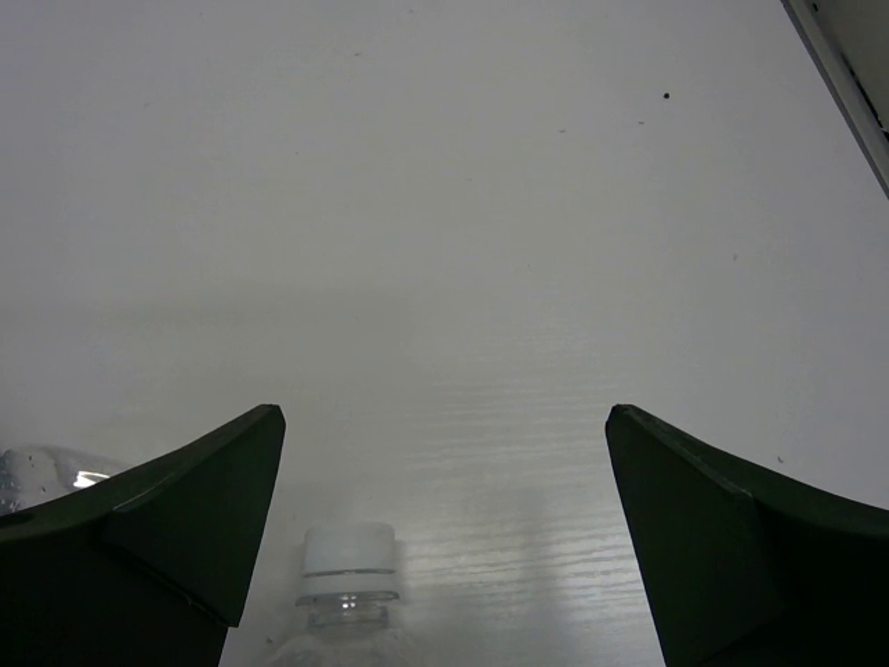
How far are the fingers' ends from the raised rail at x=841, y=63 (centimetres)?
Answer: 37.6 centimeters
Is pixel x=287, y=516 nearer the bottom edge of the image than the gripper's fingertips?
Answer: yes
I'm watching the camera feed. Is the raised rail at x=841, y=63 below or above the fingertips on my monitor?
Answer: above
